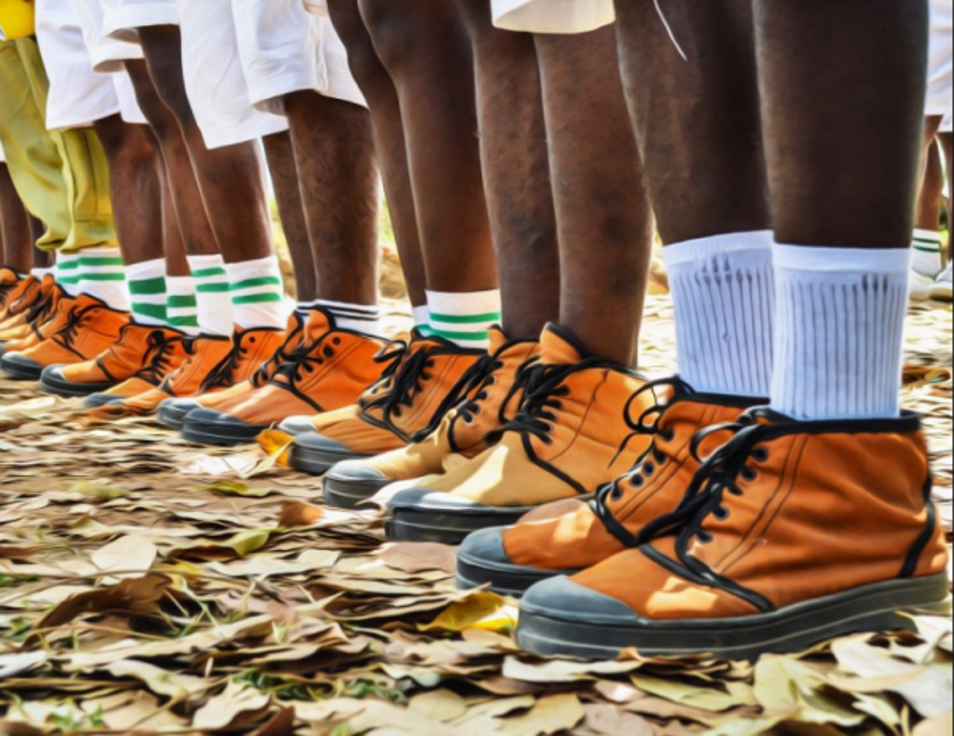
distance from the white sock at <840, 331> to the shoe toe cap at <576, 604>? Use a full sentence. The distance of the white sock at <840, 331> from the shoe toe cap at <576, 604> is about 24.5 cm.
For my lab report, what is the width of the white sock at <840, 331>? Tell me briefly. The white sock at <840, 331> is roughly 8.2 cm across.
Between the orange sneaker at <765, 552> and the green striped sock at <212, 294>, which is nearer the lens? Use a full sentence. Of the green striped sock at <212, 294> and the orange sneaker at <765, 552>, the camera is closer to the orange sneaker.
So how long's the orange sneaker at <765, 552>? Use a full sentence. The actual length of the orange sneaker at <765, 552> is close to 28.2 cm.
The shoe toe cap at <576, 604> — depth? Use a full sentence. The distance between the lens and the shoe toe cap at <576, 604> is 119.2 cm.
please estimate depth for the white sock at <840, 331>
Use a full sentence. The depth at the white sock at <840, 331> is 119.6 cm.
